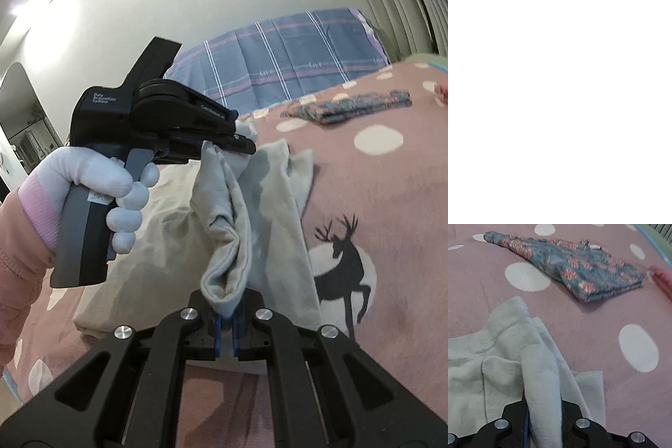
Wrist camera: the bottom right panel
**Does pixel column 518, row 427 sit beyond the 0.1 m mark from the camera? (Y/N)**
N

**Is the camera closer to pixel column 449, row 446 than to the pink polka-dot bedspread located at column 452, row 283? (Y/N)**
Y

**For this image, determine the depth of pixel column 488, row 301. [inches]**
7.5 in or so.

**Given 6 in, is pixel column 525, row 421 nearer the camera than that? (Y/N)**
Y

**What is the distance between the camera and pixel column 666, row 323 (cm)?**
28.7 cm or so.

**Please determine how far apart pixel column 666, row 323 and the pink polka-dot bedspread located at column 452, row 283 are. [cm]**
Close to 34.6 cm.

